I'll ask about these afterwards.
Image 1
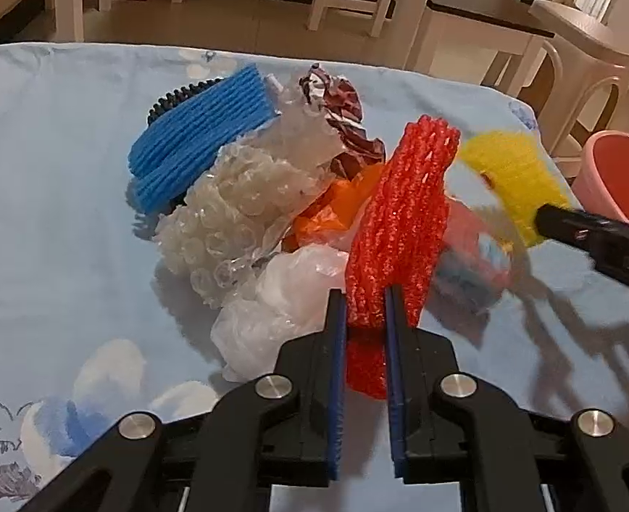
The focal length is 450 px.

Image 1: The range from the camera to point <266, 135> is 188 millimeters.
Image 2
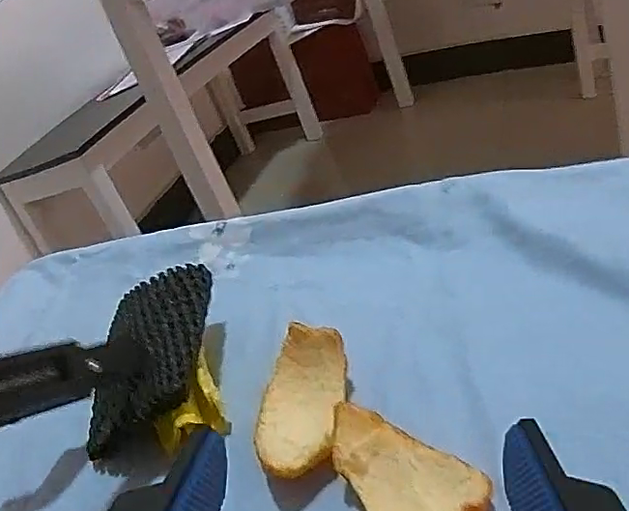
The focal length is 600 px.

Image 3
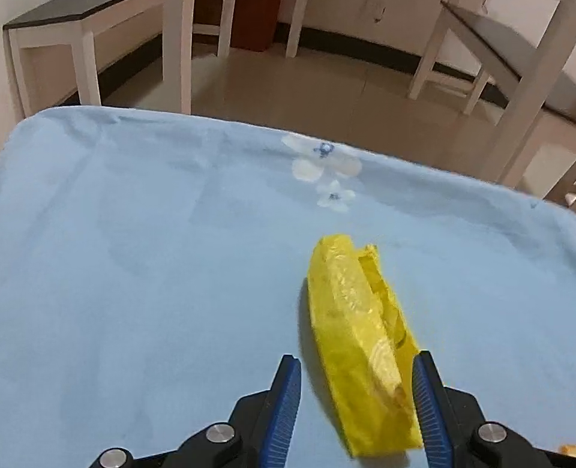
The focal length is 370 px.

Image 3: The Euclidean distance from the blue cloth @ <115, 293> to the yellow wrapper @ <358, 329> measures 112 millimeters.
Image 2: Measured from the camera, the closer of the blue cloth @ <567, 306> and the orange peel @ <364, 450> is the orange peel.
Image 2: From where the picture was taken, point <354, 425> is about 211 millimeters away.
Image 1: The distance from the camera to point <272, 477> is 74 millimeters.
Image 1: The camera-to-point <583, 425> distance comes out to 65 millimeters.
